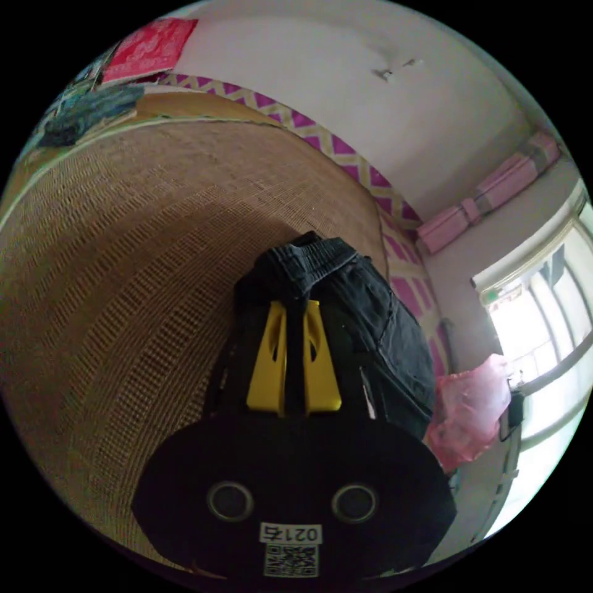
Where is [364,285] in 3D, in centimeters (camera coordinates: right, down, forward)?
(13.4, -3.2, 33.0)

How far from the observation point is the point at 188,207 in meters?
0.27

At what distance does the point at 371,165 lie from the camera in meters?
1.25

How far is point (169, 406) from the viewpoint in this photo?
0.489ft

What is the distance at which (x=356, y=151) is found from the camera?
1.17 m

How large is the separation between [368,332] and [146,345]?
0.33 meters

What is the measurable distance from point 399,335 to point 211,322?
367 mm

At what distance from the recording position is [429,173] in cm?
112.7

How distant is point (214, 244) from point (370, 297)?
31.0 centimetres

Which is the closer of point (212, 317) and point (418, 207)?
point (212, 317)

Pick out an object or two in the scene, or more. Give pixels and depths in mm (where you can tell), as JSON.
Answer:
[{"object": "woven mat", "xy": [123, 259]}, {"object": "black jeans", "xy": [364, 322], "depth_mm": 282}]

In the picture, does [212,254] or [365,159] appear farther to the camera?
[365,159]

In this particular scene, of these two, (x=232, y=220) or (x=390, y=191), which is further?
(x=390, y=191)

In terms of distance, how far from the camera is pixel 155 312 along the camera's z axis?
183mm

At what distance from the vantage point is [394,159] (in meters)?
1.14

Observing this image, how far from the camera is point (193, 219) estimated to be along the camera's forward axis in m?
0.27

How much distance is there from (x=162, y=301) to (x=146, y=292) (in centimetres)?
2.8

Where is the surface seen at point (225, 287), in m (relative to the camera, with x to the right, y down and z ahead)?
(-0.112, -0.023, 0.258)
